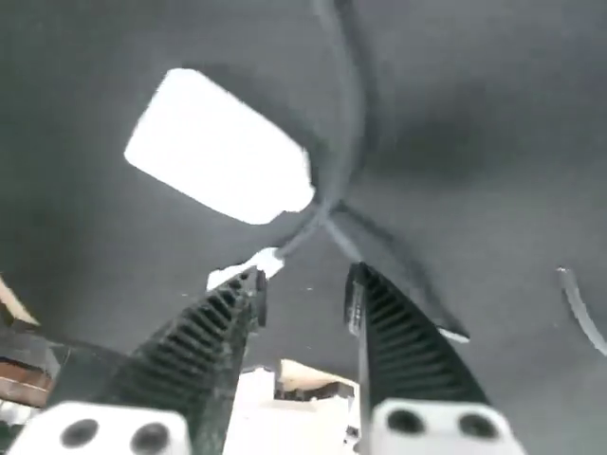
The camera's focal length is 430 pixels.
Find the distance between the spot at pixel column 262, row 98 and the camera.
=> Measured from the camera, the spot at pixel column 262, row 98 is 13.8 centimetres away.
Could you estimate how far the spot at pixel column 126, row 288 is from the camera?
=> The distance from the camera to the spot at pixel column 126, row 288 comes out to 21.0 centimetres.
What's the camera depth reading for the spot at pixel column 190, row 422?
=> Seen from the camera, the spot at pixel column 190, row 422 lies at a depth of 8.1 centimetres.
Next, the distance between the spot at pixel column 429, row 92 and the spot at pixel column 262, row 98.
=> The spot at pixel column 262, row 98 lies at a distance from the spot at pixel column 429, row 92 of about 5.2 centimetres.
Find out if the spot at pixel column 292, row 117 is farther than 9 centimetres from the camera
=> yes
The spot at pixel column 99, row 408 to the spot at pixel column 292, row 117, how far?
=> A string stretched from the spot at pixel column 99, row 408 to the spot at pixel column 292, row 117 would measure 9.9 centimetres.
Need the closer of the spot at pixel column 429, row 92 and the spot at pixel column 99, row 408 to the camera.
=> Out of the spot at pixel column 429, row 92 and the spot at pixel column 99, row 408, closest to the camera is the spot at pixel column 99, row 408.
